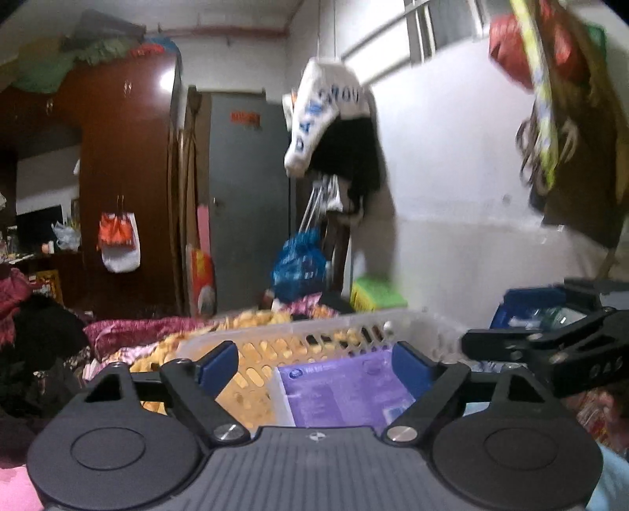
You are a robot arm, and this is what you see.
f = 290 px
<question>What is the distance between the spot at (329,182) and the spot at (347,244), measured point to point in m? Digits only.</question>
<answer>0.4</answer>
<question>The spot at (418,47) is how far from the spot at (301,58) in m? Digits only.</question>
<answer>1.5</answer>
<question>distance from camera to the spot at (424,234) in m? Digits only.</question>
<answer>1.1</answer>
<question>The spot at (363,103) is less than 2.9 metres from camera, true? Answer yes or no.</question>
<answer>Yes.</answer>
